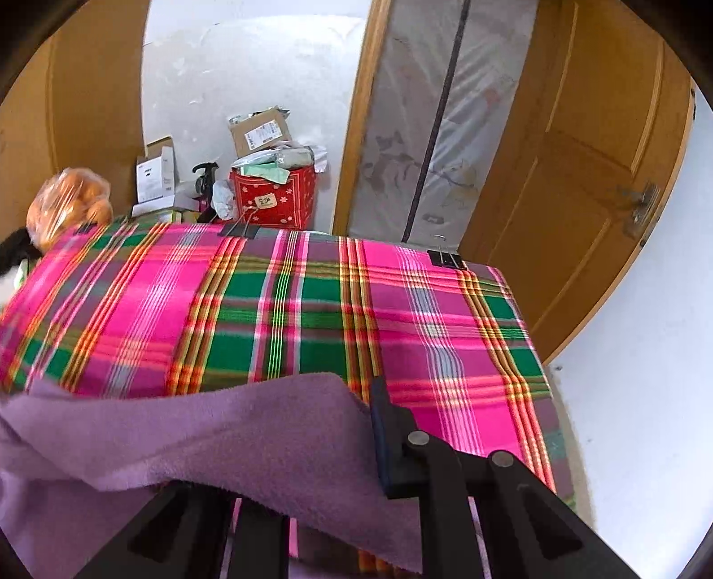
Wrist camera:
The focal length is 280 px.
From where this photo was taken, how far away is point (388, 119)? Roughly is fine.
The depth is 1.17 metres.
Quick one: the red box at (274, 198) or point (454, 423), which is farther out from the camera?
That would be the red box at (274, 198).
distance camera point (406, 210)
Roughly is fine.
Point (406, 210) sits about 1.54 metres away.
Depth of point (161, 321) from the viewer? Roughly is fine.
The depth is 0.20 metres.
